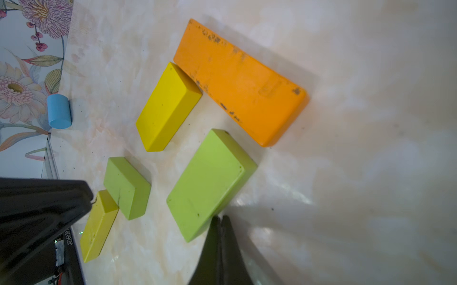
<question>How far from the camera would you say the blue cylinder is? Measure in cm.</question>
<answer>Around 28.7cm.</answer>
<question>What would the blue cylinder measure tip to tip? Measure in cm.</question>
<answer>Around 6.4cm.</answer>
